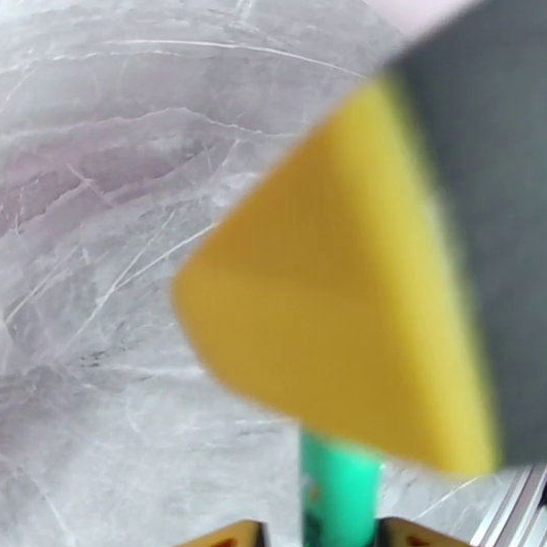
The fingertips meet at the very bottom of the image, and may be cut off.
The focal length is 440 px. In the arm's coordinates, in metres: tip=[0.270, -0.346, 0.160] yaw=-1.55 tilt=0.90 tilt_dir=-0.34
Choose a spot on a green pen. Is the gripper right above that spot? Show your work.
Green pen: at (339, 514)
Going straight down, the gripper lands at: (335, 537)
Error right in the image ≈ -0.010 m
Error up in the image ≈ 0.007 m
Image right, in the arm's axes = (cos(yaw), sin(yaw)) = (cos(-1.55), sin(-1.55)) = (0.021, -1.000)
Image up, in the arm's axes = (-sin(yaw), cos(yaw)) = (1.000, 0.021)
Move = error right · image right + error up · image up = -0.010 · (0.021, -1.000) + 0.007 · (1.000, 0.021) = (0.007, 0.010) m
Target = tip + move = (0.270, -0.346) + (0.007, 0.010) = (0.277, -0.336) m
Distance to move = √(0.007² + 0.010²) = 0.012 m
Lined up (within 0.02 m)? 0.012 < 0.02, so yes
